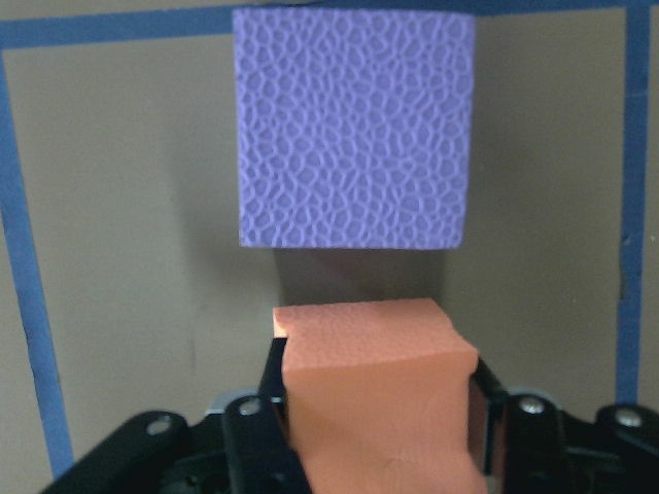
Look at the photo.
Could you estimate how far the spot at (586, 99) is from the camera (centimetres)?
18.6
Report the depth difference of the spot at (13, 163) with respect to the spot at (255, 461). In centimetres, please.
9.4
What's the depth of the spot at (350, 326) in this frame (centimetres)?
14.4
the depth at the spot at (172, 103) (centimetres)?
17.8
dist the spot at (344, 228) to the spot at (586, 99) (centimetres)?
13.0
